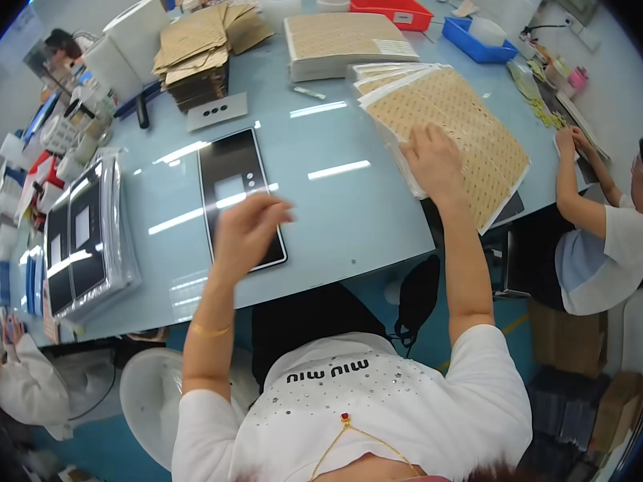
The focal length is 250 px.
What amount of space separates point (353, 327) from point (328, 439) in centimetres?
43.2

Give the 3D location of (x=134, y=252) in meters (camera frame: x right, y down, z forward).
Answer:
(-0.365, 0.019, 0.382)

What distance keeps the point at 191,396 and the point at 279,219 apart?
0.261 metres

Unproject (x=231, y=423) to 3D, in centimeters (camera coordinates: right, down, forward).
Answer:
(-11.1, 22.6, 23.0)

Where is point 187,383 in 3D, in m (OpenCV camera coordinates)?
(-0.196, 0.208, 0.280)

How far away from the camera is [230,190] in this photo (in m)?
0.424

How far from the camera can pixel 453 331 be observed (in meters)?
0.344

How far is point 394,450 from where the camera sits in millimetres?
143

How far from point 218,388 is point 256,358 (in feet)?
0.887

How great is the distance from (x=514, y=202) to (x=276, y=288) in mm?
565

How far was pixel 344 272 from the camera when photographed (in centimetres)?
38.9

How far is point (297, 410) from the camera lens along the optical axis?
0.217 metres

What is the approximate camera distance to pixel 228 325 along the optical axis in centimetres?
30.9

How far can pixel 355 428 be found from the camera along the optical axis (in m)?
0.181

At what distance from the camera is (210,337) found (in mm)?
286

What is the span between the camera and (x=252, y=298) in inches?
14.61
